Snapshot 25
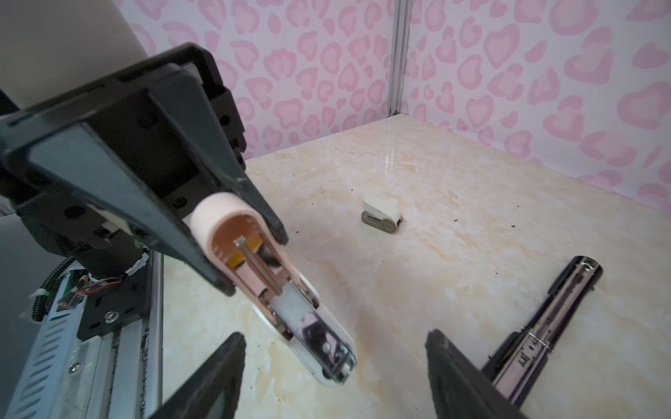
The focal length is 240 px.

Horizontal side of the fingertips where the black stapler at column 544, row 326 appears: right
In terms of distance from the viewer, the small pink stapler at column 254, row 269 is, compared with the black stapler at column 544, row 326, closer.
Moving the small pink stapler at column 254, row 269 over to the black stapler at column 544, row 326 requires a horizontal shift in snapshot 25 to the right.
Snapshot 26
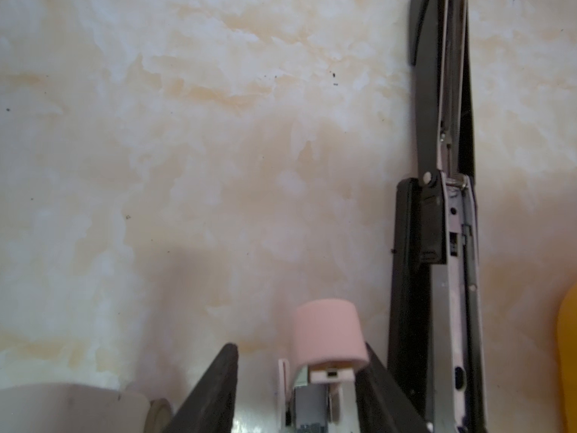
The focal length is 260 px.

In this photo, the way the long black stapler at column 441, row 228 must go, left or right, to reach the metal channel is left.
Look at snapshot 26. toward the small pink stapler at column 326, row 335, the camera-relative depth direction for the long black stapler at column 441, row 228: closer
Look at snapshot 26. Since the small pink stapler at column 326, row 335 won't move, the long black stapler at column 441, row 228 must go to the left in the image to meet it.
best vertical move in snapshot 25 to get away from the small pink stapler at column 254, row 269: down
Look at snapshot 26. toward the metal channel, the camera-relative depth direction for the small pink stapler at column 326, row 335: farther
